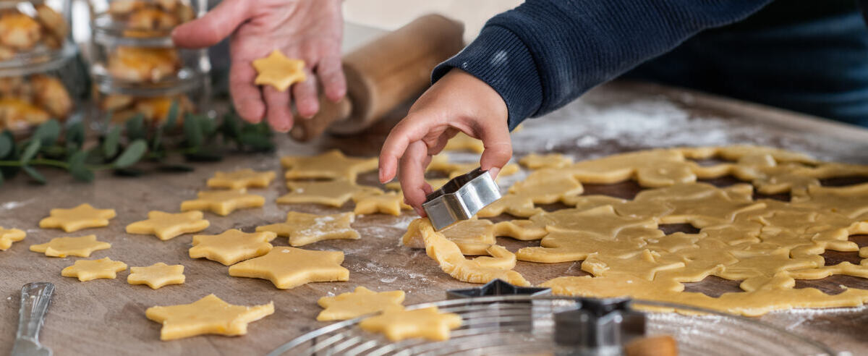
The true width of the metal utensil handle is 1.8 centimeters.
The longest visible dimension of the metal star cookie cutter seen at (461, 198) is 5.5 centimeters.
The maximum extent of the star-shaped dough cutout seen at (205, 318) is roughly 8.4 centimeters.
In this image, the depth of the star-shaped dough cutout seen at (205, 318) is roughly 81.4 centimeters.
